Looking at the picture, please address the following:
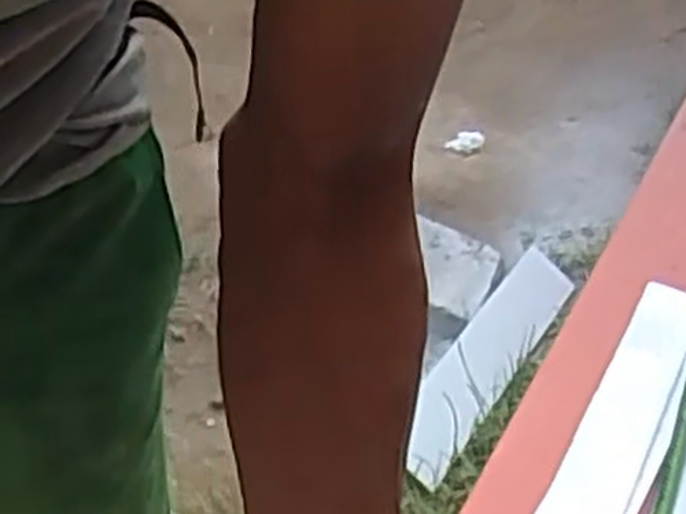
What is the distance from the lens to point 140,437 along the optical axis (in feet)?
2.23

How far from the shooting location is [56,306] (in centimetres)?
60.3

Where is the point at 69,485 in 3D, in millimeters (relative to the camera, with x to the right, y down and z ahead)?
(-176, 148, 695)

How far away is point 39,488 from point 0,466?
1.22 inches

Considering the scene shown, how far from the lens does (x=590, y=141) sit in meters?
2.34

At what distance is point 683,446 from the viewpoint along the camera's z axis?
4.817 ft

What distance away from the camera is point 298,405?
452 millimetres

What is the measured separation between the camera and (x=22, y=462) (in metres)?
0.68

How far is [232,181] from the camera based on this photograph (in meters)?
0.47

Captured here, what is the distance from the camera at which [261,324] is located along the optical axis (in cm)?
45.8

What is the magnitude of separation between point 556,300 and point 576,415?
1.579 feet

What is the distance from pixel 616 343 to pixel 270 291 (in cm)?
132.7

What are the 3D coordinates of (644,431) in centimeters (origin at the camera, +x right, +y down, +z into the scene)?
(43.6, 25.2, 151.5)

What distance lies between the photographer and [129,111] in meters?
0.58

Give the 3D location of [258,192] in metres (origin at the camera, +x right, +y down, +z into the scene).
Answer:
(-0.035, -0.027, 0.452)

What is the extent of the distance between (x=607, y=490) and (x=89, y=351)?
978 mm

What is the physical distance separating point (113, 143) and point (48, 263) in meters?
0.08

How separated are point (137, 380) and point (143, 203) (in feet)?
0.38

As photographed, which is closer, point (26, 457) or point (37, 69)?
point (37, 69)

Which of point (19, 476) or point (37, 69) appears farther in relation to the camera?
point (19, 476)
